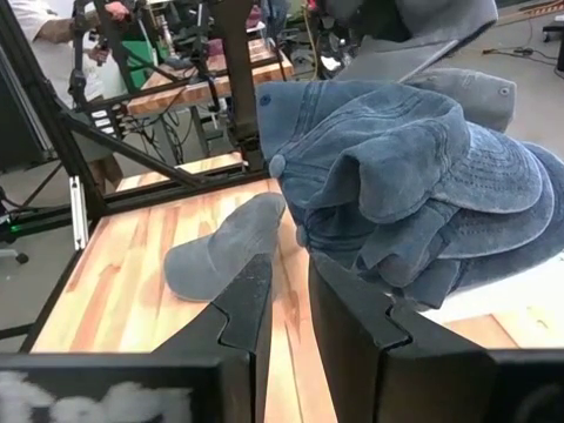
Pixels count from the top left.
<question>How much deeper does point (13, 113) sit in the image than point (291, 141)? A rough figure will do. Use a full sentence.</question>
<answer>Seen from the camera, point (13, 113) lies further off than point (291, 141) by about 325 cm.</answer>
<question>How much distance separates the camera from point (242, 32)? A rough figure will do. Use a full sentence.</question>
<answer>Point (242, 32) sits 61 cm from the camera.</answer>
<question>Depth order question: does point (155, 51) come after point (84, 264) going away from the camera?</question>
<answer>Yes.</answer>
